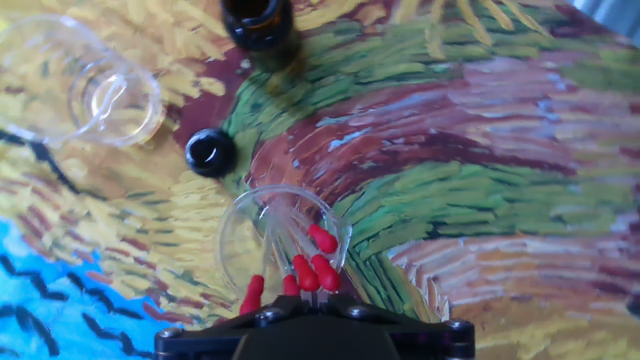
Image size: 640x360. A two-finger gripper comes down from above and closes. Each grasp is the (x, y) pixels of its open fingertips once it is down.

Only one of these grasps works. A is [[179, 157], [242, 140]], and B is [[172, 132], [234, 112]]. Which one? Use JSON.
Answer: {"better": "A", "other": "slips"}

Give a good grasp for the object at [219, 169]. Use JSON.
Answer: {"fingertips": [[212, 117], [212, 188]]}

